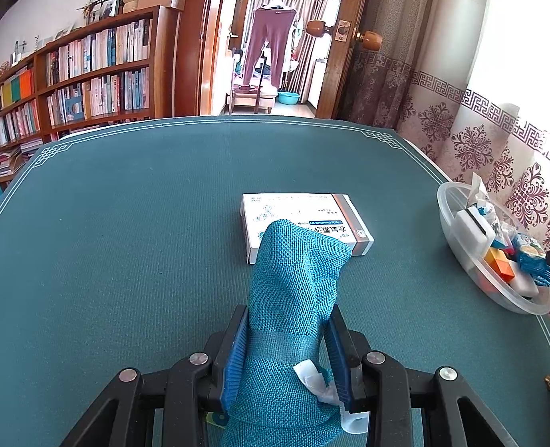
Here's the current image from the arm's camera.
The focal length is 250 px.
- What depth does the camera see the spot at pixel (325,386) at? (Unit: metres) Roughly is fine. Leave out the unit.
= 0.08
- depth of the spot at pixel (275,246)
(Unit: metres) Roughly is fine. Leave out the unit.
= 0.10
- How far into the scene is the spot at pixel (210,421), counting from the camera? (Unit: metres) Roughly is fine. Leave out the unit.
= 0.09
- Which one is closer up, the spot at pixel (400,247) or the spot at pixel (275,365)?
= spot at pixel (275,365)
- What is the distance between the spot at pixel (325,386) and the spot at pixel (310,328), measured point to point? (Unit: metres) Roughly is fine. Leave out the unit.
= 0.03
